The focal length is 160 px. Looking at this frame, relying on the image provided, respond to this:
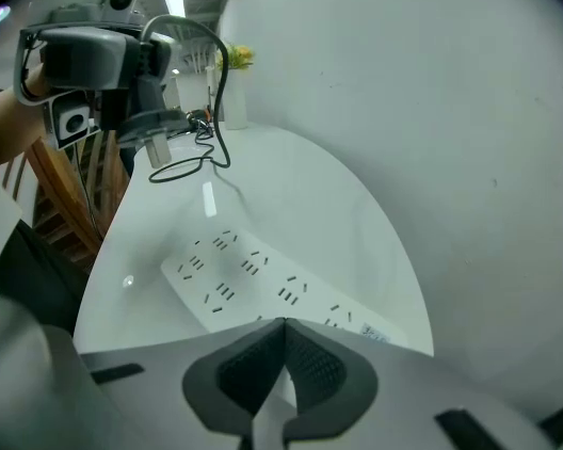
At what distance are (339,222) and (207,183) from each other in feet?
0.830

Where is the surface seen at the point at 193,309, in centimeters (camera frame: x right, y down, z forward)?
(-7.5, 7.0, 11.5)

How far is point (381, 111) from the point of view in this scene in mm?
281

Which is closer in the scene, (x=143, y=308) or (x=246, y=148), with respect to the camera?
(x=143, y=308)

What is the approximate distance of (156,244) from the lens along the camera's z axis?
0.597 feet

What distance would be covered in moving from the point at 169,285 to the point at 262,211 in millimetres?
155

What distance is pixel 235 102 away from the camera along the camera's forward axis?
1.852 feet

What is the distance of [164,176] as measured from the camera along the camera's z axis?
13.30 inches

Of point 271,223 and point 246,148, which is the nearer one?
point 271,223

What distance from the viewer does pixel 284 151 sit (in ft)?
1.427

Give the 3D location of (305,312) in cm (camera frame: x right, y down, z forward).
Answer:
(1.9, 6.9, 11.4)

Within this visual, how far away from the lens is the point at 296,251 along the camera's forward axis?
18.4 centimetres

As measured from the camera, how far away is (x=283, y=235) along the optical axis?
7.99 inches

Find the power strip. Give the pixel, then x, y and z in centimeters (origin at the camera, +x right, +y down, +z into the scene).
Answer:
[252, 271], at (-2.7, 4.3, 14.3)

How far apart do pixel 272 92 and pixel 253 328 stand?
3.256 feet

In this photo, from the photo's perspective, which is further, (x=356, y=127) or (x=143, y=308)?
(x=356, y=127)

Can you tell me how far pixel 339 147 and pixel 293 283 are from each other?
1.437 feet

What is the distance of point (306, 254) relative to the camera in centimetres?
18.1
